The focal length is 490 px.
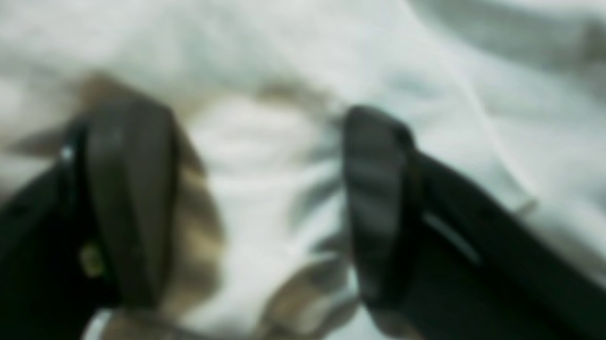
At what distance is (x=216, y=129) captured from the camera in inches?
4.20

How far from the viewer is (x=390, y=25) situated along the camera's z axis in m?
0.108

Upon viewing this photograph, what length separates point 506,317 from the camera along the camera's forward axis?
0.068 meters

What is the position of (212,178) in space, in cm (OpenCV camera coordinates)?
(-2.0, 0.2, 10.6)

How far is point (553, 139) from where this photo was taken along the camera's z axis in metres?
0.111

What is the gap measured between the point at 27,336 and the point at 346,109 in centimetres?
7.4

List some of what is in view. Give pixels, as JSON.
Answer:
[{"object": "T-shirt", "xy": [488, 33]}]

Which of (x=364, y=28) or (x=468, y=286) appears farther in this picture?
(x=364, y=28)

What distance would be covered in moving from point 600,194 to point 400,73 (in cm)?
4.9

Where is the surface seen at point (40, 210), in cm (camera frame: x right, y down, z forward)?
(-4.4, 0.7, 7.8)

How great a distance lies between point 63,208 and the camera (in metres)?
0.082

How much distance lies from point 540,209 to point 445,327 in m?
0.043

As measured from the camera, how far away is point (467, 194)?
3.41 inches

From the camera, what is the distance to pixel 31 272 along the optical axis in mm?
71

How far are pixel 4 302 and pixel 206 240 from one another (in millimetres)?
45

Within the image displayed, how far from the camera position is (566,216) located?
0.109 m
